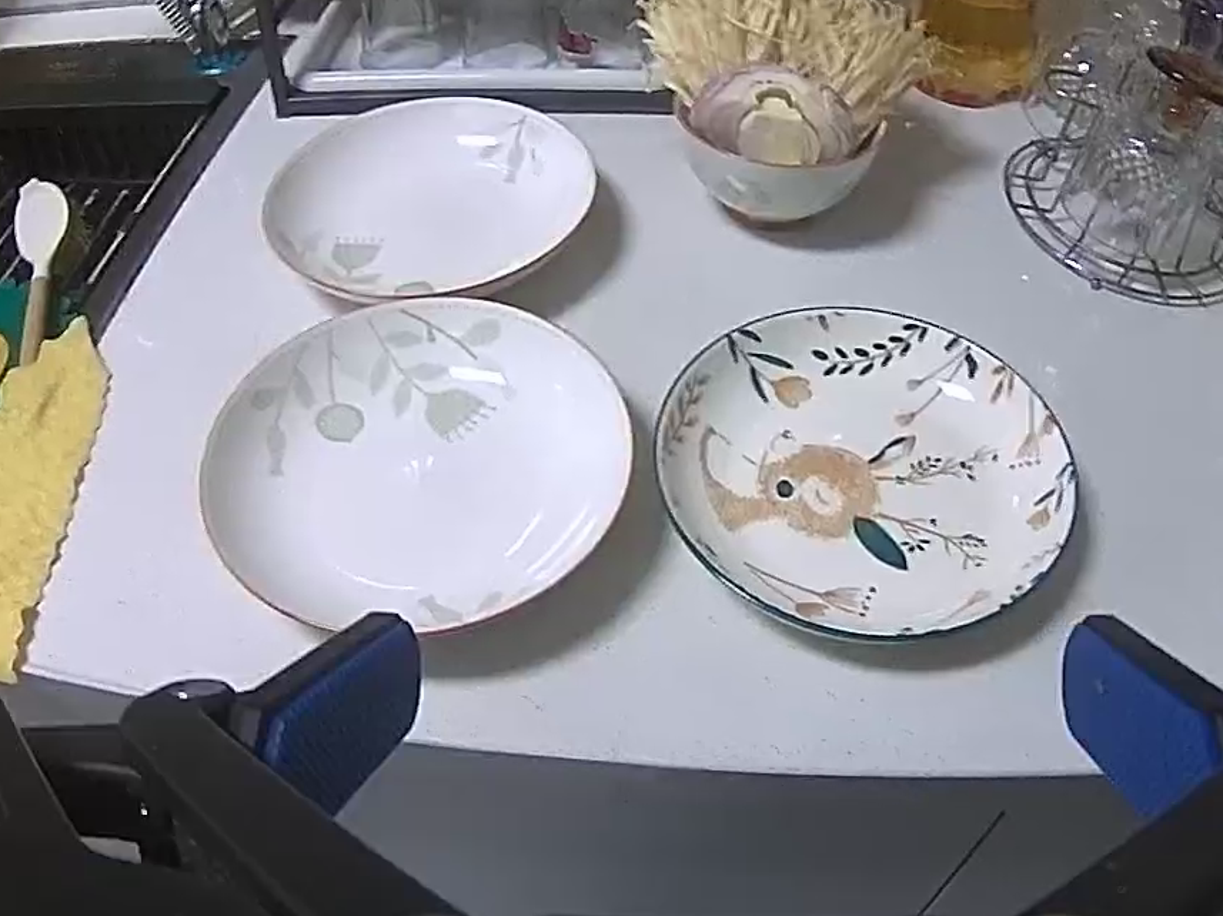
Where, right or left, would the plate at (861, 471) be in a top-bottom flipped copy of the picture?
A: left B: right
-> B
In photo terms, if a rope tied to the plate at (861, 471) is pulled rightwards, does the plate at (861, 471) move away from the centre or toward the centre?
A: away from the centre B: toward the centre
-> A
